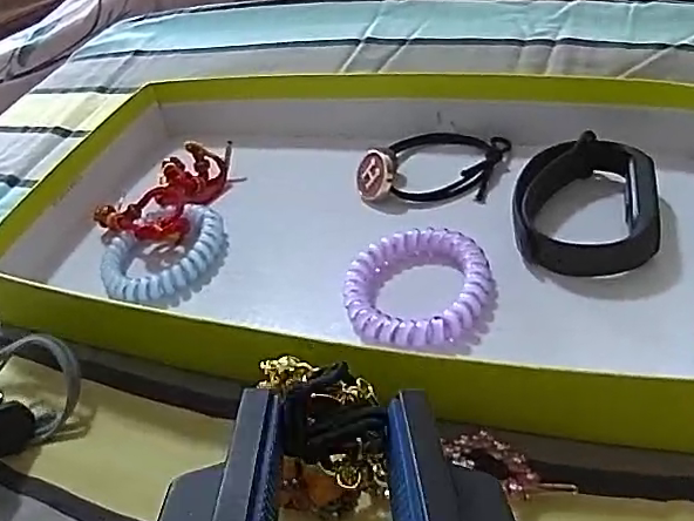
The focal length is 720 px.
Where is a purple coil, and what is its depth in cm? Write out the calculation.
Position in the image: (414, 247)
Edges: (344, 288), (494, 288)
Span in pixels = 494 - 344 = 150 px
Real span ≈ 5.2 cm
Distance = focal length * real span / span in pixels = 720 * 5.2 / 150 = 25.0 cm
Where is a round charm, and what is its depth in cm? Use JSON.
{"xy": [375, 168], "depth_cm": 29.5}
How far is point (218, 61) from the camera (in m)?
0.45
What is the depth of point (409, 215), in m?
0.29
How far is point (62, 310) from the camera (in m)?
0.25
